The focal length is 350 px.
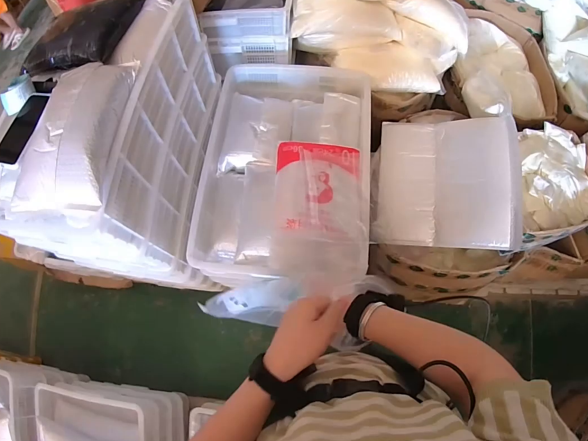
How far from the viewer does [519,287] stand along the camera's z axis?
46.50 inches

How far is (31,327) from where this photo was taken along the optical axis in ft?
4.44

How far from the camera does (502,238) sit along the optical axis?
78.6 centimetres

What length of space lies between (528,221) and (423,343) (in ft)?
2.24

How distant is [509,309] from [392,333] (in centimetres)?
124.5

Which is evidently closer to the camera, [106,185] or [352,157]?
[106,185]

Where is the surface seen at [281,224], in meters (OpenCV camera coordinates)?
(-0.028, 0.008, 0.736)

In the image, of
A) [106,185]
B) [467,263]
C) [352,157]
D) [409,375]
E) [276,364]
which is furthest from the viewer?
[467,263]

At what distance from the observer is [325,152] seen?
834 millimetres

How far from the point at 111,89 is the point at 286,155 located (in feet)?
1.46

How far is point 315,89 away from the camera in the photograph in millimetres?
994

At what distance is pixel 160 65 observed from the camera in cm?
58.5

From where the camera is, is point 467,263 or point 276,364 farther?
point 467,263

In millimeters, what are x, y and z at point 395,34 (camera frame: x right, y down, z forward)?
(305, -583, 925)

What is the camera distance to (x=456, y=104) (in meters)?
1.09

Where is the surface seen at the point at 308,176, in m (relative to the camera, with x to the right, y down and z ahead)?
(0.033, -0.099, 0.773)

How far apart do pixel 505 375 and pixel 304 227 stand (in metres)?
0.49

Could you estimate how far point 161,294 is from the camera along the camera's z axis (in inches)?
53.21

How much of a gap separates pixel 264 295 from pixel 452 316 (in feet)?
3.38

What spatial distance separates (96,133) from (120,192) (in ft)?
0.36

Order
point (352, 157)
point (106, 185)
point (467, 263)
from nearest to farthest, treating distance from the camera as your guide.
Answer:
point (106, 185)
point (352, 157)
point (467, 263)

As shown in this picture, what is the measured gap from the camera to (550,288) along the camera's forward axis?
1.20 meters
